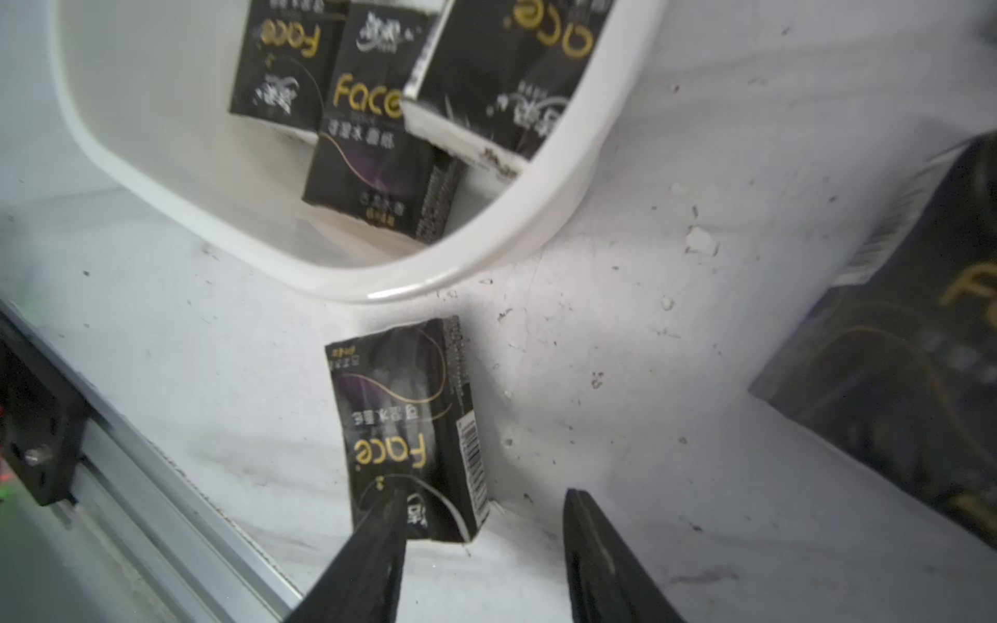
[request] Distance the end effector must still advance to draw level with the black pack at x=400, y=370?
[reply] 2.6 cm
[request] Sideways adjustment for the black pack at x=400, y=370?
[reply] Left by 2.8 cm
